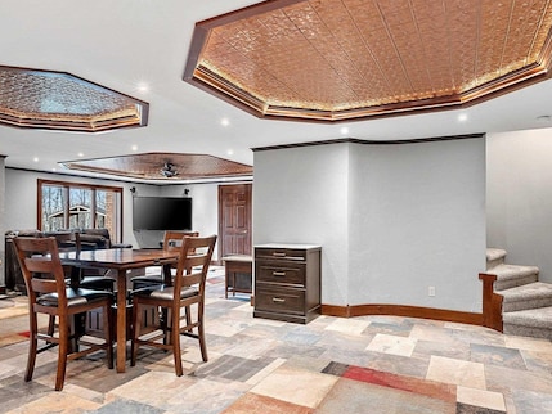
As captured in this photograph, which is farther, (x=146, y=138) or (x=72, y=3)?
(x=146, y=138)

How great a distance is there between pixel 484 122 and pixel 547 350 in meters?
2.32

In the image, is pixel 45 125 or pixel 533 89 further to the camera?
pixel 45 125

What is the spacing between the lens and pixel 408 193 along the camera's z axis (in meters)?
5.23

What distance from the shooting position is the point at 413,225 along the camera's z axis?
5182 mm

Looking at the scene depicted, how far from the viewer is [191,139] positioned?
5.16m

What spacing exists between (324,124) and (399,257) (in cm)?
206

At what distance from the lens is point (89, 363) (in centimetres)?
310

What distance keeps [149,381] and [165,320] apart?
0.69 meters

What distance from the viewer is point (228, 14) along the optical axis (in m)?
2.13

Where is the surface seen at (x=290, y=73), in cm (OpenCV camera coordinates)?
(10, -107, 330)

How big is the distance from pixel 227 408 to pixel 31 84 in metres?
3.06

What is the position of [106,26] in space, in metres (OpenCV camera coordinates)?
(-0.95, -1.00, 2.19)

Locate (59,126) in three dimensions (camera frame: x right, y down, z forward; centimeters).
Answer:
(-255, -94, 454)

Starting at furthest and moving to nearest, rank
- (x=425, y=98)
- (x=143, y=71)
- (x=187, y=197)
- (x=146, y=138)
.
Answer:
(x=187, y=197), (x=146, y=138), (x=425, y=98), (x=143, y=71)

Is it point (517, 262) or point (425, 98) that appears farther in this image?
point (517, 262)

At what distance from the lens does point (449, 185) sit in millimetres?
5033

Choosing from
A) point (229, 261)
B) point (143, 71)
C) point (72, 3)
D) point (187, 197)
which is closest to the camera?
point (72, 3)

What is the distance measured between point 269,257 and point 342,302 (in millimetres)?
1100

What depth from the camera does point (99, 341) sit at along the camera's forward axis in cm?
375

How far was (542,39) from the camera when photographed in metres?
2.76

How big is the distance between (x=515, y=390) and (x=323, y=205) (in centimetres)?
287

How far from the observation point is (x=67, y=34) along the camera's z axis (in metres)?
2.26
